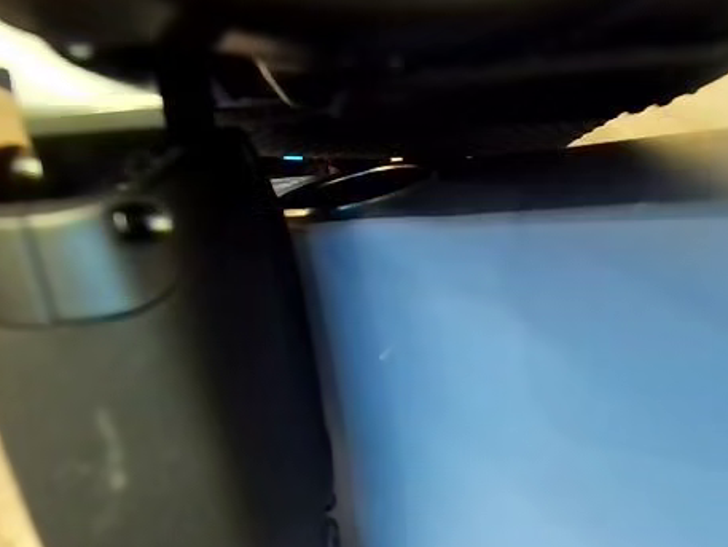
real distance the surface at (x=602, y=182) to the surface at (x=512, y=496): 5 cm
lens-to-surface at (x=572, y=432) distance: 6 cm
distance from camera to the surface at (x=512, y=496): 7 cm
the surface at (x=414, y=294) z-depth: 7 cm
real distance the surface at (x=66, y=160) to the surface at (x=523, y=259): 5 cm
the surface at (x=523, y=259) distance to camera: 6 cm
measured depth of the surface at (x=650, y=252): 5 cm
